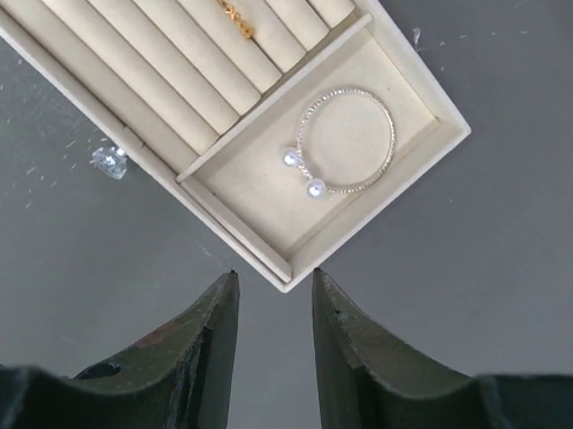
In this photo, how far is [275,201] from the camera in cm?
26.1

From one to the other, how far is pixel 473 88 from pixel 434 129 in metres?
0.034

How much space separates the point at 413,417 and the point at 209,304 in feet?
0.238

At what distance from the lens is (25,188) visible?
24.7 cm

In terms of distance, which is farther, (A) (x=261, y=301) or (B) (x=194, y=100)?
(A) (x=261, y=301)

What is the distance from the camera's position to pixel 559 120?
27.0 cm

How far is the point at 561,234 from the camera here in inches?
11.70

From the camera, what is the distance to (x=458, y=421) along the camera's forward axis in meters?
0.038

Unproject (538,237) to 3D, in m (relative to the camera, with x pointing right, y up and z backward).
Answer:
(0.164, -0.015, -0.296)

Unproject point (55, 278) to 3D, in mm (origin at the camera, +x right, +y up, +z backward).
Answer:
(-135, -37, -266)

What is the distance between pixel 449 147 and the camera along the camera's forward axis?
9.27 inches

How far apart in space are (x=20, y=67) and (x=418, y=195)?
0.226m

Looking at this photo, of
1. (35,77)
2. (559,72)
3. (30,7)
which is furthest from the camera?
(559,72)

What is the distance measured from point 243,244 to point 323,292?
0.126 metres

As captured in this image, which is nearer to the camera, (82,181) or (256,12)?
(256,12)

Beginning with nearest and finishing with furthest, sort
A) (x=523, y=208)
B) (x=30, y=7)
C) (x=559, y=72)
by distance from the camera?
(x=30, y=7) → (x=559, y=72) → (x=523, y=208)

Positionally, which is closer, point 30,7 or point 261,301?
point 30,7

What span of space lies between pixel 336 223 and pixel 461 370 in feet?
0.521

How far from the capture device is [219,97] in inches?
8.96

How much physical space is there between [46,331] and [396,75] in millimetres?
254

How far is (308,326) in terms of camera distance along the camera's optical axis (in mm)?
298

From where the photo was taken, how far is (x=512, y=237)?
0.963 ft

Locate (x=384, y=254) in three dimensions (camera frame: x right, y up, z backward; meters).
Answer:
(0.061, -0.025, -0.287)
